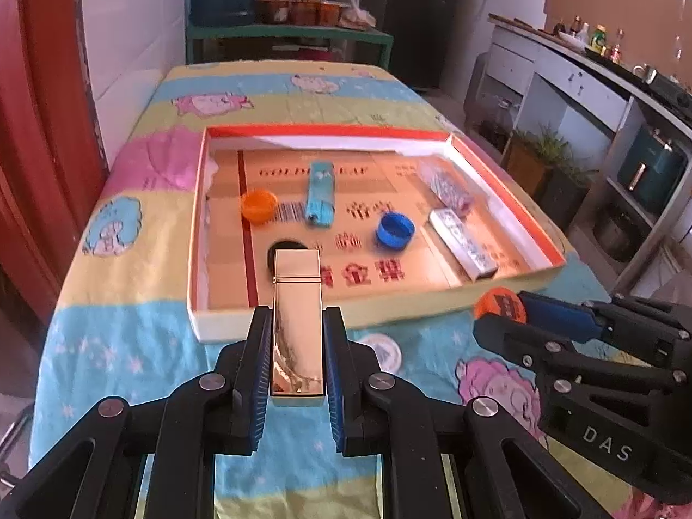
### What's the camera's distance to the gold case? Report lengths in m.
about 0.115m

### Do you know how wide the gold case is? Report lengths in m.
about 0.017m

